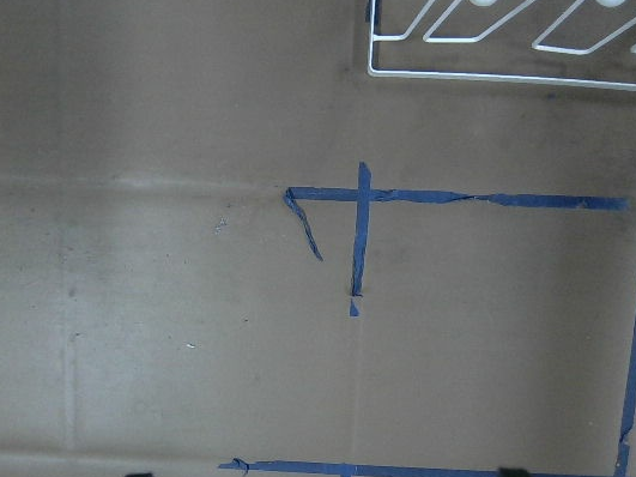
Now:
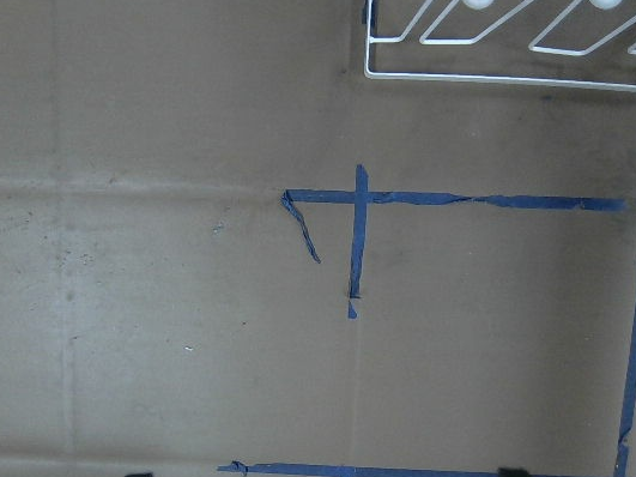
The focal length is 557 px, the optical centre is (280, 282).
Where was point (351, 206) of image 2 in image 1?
[354, 204]
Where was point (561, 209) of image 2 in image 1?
[563, 207]
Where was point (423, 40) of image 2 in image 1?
[426, 38]
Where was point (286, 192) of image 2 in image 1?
[289, 189]
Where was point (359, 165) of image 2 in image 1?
[362, 163]
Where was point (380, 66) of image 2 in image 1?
[383, 64]
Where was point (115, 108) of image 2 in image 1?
[118, 105]
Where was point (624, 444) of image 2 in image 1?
[625, 443]
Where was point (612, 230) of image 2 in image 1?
[614, 229]
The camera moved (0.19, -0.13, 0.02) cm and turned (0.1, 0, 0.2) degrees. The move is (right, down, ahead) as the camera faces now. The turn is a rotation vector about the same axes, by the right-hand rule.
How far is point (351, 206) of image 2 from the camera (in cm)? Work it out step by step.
Match in image 1: (354, 204)
Lens distortion: small
Without the rotation = (354, 204) rotated by (-0.1, 0, -0.2) degrees = (354, 205)
Shift in x = 354 - 351 = 3 px, too small to triangulate
Depth: about 46.2 cm
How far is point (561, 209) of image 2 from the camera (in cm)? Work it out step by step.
Match in image 1: (563, 207)
Lens distortion: small
Without the rotation = (563, 207) rotated by (-0.1, 0, -0.2) degrees = (563, 207)
Shift in x = 563 - 561 = 2 px, too small to triangulate
Depth: about 45.7 cm
